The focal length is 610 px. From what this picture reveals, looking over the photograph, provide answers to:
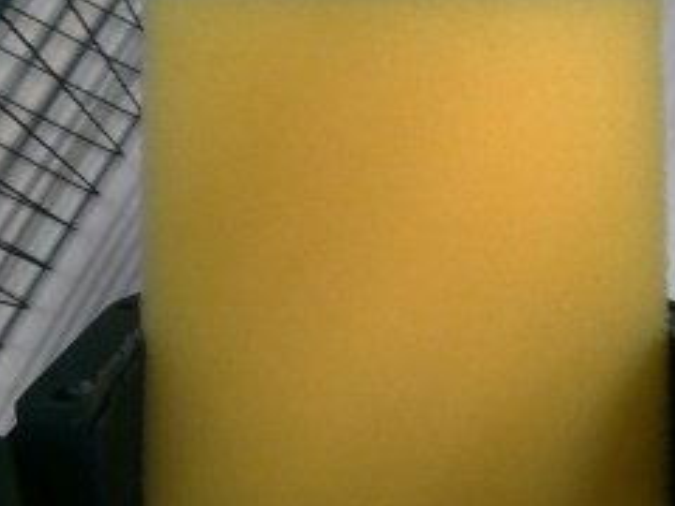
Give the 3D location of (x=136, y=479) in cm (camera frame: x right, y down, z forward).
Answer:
(-2.5, 2.8, 7.4)

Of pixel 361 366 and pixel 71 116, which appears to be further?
pixel 71 116

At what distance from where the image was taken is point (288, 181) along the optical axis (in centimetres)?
7.2

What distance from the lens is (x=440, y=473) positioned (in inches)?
2.79

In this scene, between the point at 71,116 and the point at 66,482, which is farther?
the point at 71,116

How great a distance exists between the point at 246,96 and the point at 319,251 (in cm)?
2.0

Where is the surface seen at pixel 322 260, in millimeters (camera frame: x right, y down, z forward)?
(-2, 1, 72)

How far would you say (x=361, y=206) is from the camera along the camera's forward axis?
2.82 inches

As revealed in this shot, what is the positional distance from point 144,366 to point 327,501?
28 mm

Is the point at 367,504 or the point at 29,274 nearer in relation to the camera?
the point at 367,504

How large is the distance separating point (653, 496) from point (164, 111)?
0.249 ft

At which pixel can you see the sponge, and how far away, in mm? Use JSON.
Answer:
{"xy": [403, 296], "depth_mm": 71}

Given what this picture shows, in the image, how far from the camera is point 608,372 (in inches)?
2.86

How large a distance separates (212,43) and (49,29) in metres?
0.15

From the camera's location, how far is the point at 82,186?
0.18m

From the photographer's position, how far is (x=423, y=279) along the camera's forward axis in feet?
0.23

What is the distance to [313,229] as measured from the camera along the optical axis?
2.83 inches

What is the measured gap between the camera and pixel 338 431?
7.1 centimetres
